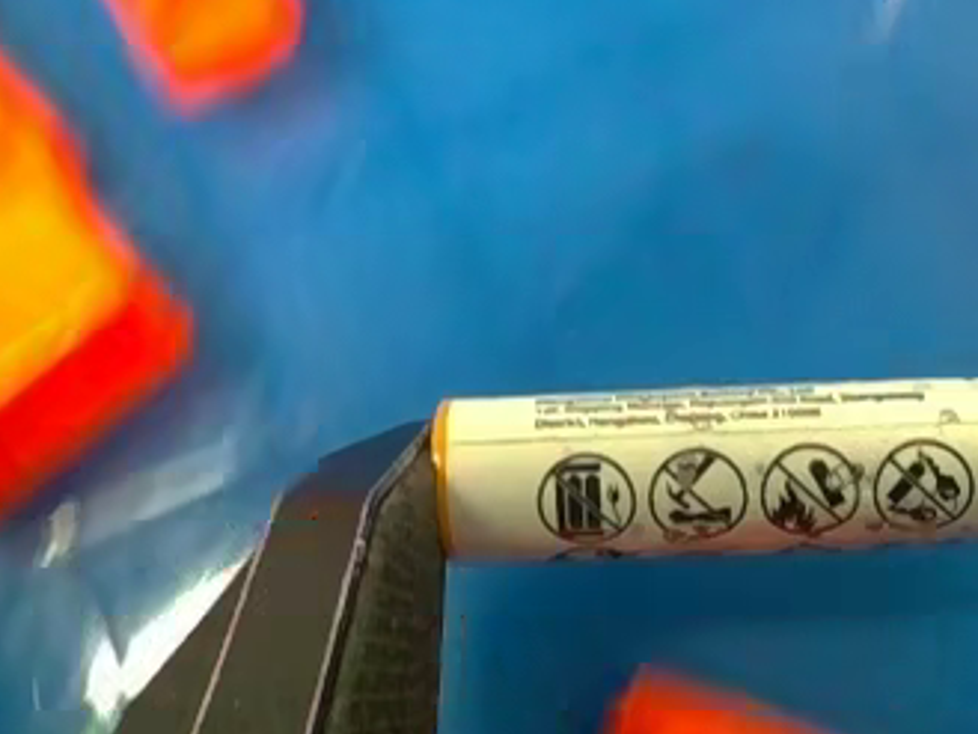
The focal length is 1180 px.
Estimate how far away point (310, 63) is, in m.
0.147
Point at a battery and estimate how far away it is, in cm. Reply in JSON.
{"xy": [810, 465], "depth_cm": 9.5}
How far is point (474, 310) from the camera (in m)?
0.133
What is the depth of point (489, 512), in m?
0.097
